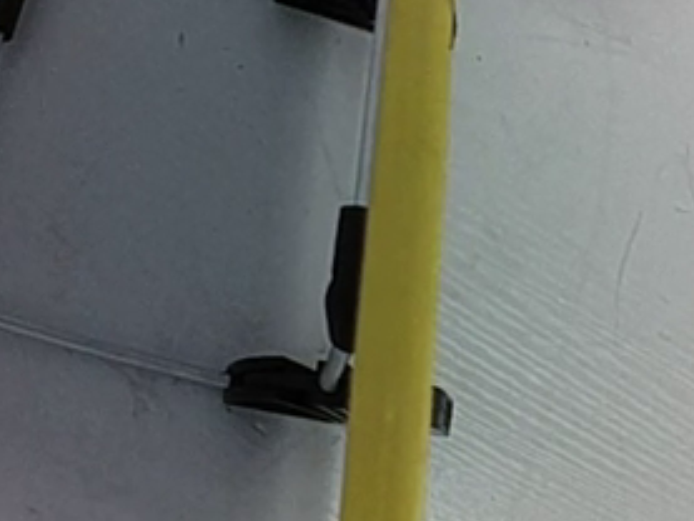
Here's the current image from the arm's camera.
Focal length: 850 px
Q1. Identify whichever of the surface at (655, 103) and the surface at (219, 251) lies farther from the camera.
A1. surface at (655, 103)

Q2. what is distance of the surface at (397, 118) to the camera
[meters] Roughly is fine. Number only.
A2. 0.07

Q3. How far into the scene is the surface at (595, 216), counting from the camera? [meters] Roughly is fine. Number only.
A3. 0.36

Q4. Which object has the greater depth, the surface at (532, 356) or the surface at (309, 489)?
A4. surface at (532, 356)

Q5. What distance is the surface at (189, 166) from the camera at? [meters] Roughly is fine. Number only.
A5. 0.29

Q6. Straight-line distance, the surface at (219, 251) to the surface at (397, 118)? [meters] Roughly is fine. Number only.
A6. 0.22

